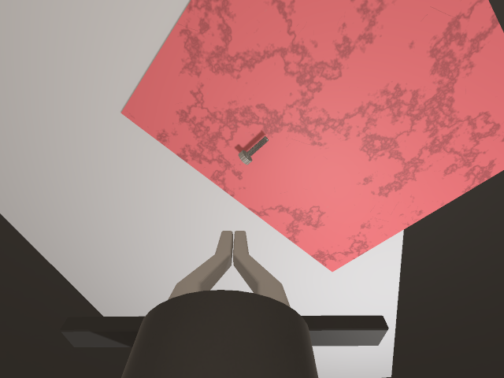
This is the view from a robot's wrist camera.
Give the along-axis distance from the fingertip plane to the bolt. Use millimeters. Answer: 255 mm
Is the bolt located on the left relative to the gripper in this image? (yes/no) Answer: no
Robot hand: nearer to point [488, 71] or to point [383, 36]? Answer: point [383, 36]
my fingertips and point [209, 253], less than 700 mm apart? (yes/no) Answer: yes
